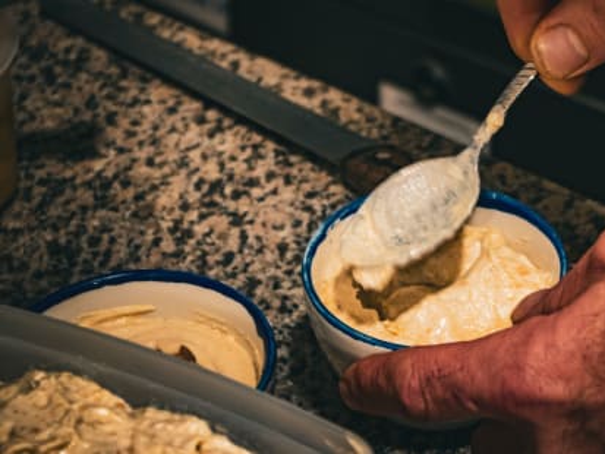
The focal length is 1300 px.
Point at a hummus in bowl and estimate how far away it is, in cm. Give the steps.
Location: (431, 284)
Edge pixels: (311, 317), (563, 249)
Size in pixels = sqrt((563 - 311)^2 + (317 - 249)^2) = 261 px
Real size: about 10.8 cm
Depth = focal length * real size / size in pixels = 1300 * 10.8 / 261 = 53.8 cm
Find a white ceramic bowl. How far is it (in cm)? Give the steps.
Location: (484, 214)
Edge pixels: (308, 314), (545, 223)
Size in pixels = sqrt((545 - 308)^2 + (314 - 223)^2) = 254 px
Real size: about 10.7 cm
Depth = focal length * real size / size in pixels = 1300 * 10.7 / 254 = 54.8 cm
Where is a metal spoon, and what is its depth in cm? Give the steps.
Location: (424, 198)
Edge pixels: (356, 265), (536, 72)
Size in pixels = sqrt((536 - 356)^2 + (265 - 72)^2) = 264 px
Real size: about 10.8 cm
Depth = focal length * real size / size in pixels = 1300 * 10.8 / 264 = 53.2 cm
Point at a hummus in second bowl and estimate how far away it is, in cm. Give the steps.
Location: (173, 322)
Edge pixels: (65, 299), (264, 349)
Size in pixels = sqrt((264 - 65)^2 + (349 - 299)^2) = 205 px
Real size: about 8.4 cm
Depth = focal length * real size / size in pixels = 1300 * 8.4 / 205 = 53.3 cm
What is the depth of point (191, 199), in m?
0.635
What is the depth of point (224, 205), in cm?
63.2
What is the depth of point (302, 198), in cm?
63.6
